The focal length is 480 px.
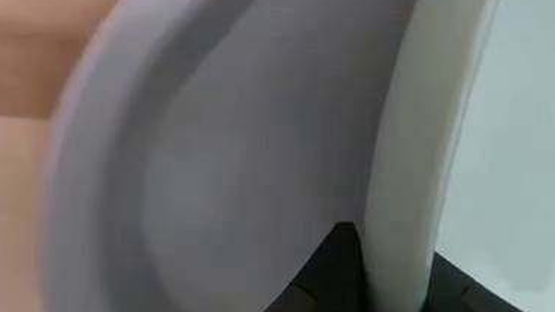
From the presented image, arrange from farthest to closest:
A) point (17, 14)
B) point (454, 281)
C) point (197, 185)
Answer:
point (197, 185) > point (17, 14) > point (454, 281)

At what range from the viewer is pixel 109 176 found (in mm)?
103

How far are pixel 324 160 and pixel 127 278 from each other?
5.8 centimetres

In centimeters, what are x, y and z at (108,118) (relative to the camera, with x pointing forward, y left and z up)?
(10.0, 3.3, 0.7)

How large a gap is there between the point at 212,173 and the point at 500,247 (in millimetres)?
99

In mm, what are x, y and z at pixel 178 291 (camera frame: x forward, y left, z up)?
(118, 23, -33)

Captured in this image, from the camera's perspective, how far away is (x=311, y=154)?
13.1 cm

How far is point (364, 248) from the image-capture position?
8.4 centimetres

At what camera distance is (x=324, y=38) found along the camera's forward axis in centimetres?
12.7

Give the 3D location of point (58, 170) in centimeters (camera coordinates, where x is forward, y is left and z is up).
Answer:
(9.7, 4.2, -0.3)

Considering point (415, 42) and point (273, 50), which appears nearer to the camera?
point (415, 42)

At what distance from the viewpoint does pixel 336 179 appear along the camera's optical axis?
0.138 m

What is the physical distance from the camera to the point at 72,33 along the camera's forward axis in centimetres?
9.8

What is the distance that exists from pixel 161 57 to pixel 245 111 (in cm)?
2.5

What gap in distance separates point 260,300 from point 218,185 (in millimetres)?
35

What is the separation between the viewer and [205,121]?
114 mm

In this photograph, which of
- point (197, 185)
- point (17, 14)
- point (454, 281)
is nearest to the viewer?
point (454, 281)

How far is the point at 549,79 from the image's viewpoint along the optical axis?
150mm

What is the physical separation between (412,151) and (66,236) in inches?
2.78

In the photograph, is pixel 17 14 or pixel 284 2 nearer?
pixel 17 14

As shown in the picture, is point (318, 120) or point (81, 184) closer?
point (81, 184)

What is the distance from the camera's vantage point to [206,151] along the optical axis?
0.116 m

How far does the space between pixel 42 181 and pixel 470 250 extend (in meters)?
0.117
